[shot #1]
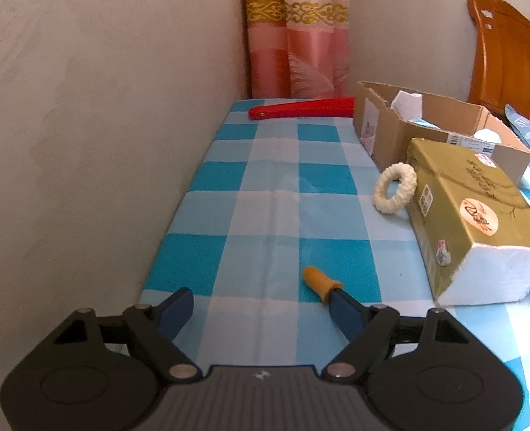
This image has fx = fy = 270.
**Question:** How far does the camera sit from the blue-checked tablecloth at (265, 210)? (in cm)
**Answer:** 22.7 cm

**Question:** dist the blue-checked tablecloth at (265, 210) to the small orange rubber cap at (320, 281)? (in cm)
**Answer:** 8.8 cm

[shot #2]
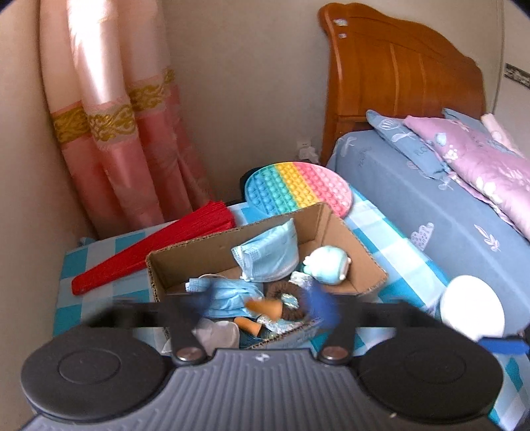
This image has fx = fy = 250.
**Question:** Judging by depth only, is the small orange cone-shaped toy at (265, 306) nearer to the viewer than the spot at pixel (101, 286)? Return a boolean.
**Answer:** True

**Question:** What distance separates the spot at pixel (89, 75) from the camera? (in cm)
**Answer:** 24.9 cm

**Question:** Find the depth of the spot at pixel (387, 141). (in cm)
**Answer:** 92.1 cm

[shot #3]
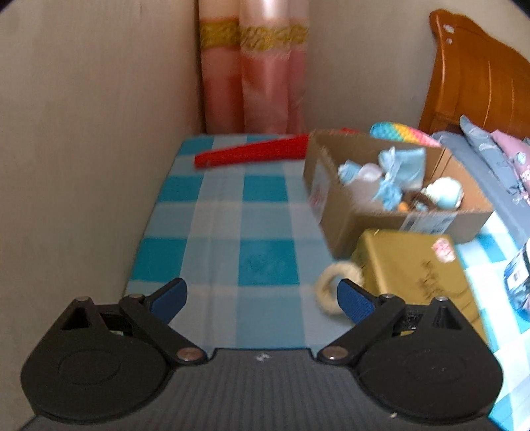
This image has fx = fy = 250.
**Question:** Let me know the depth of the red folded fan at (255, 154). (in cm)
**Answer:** 35.0 cm

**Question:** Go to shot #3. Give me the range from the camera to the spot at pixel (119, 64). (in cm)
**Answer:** 16.5 cm

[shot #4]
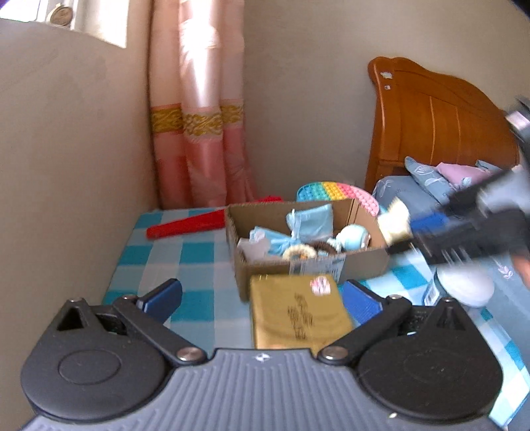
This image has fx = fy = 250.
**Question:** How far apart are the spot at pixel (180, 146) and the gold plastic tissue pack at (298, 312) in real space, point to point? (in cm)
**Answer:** 50.7 cm

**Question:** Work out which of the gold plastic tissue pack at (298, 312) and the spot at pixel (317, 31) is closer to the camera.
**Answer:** The gold plastic tissue pack at (298, 312)

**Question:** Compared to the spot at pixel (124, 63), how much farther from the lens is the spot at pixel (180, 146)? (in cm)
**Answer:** 23.0 cm

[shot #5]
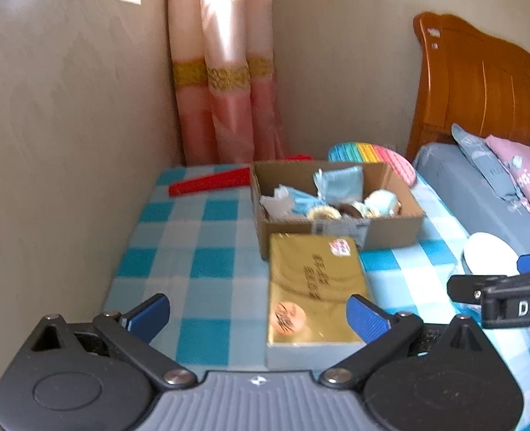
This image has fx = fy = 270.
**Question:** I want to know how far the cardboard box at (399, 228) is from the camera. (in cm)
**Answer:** 33.0 cm

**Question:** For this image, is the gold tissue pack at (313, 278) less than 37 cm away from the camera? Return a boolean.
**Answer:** True

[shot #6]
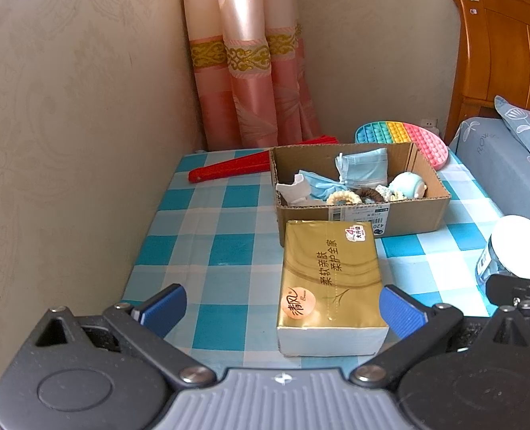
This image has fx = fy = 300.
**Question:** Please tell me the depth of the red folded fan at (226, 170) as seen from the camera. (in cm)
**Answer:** 51.0 cm

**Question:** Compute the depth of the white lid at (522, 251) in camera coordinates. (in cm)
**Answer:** 23.3 cm

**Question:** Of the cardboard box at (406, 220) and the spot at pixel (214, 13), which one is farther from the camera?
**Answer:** The spot at pixel (214, 13)

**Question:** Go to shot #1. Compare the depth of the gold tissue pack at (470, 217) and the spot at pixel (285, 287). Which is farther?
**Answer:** The spot at pixel (285, 287)

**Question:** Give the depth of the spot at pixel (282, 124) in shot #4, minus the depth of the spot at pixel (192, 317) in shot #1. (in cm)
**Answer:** 94.5 cm

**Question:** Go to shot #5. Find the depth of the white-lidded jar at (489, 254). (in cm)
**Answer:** 25.0 cm

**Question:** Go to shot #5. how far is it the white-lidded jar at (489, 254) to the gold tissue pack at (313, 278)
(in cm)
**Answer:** 23.7 cm

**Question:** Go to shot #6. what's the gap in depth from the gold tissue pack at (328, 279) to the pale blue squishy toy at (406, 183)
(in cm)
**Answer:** 12.0 cm

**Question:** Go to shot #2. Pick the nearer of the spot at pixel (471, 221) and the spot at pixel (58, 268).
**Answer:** The spot at pixel (58, 268)

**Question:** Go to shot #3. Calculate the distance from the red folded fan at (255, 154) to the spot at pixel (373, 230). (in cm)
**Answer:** 22.0 cm

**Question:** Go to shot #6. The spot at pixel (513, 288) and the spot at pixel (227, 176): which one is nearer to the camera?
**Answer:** The spot at pixel (513, 288)

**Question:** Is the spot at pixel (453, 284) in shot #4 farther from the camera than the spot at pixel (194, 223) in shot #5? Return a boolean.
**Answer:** False

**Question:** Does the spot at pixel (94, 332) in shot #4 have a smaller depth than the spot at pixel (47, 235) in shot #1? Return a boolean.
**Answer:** True

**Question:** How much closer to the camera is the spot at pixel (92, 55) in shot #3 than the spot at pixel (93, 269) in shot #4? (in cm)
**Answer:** 15.2 cm

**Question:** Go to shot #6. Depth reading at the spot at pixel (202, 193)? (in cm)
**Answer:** 48.6 cm

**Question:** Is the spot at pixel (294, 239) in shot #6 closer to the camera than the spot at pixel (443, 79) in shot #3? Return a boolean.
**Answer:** True

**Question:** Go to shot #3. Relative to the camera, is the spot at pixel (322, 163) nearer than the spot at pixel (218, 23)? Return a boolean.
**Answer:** True

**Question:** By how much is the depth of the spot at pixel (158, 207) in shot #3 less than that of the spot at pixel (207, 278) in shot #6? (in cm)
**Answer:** 6.8 cm

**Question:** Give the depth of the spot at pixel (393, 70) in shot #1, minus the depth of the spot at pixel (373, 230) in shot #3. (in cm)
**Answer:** 75.5 cm

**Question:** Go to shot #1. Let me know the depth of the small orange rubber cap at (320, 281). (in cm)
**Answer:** 15.9 cm

